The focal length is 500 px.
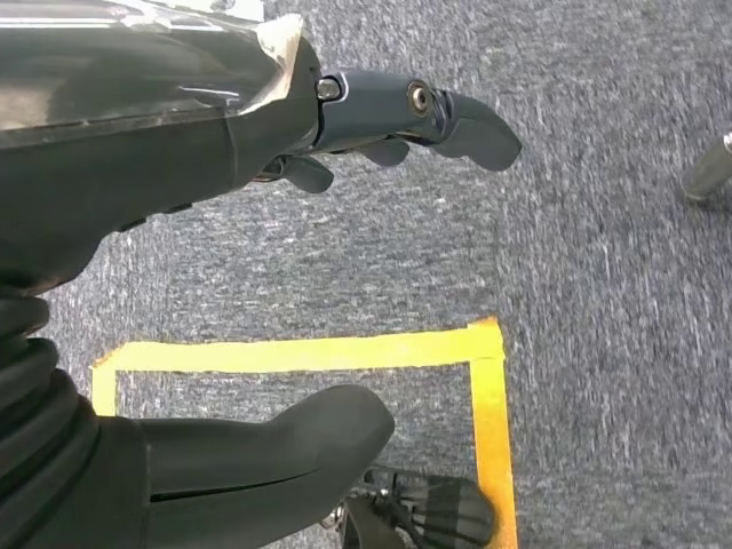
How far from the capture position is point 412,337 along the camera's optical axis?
1.608ft

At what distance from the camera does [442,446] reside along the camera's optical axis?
46.7cm

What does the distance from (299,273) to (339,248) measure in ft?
0.161

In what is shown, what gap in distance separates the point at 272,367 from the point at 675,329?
39.4 centimetres

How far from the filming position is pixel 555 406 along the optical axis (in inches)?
18.04

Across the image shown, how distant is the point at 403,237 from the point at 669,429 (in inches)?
12.25

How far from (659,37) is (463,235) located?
11.72 inches

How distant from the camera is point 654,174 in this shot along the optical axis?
481 millimetres

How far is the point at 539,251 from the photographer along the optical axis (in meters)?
0.487

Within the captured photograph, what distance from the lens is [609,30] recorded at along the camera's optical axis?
51.5 cm

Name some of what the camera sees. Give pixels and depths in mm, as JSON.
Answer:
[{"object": "carpet", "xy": [654, 344], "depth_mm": 454}]

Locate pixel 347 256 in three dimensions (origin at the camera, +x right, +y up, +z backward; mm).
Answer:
(-19, 18, -516)

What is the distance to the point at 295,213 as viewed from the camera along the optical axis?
53.3cm

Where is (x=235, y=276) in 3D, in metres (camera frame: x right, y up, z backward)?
(-0.137, -0.002, -0.531)

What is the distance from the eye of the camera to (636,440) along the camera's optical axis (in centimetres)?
44.2
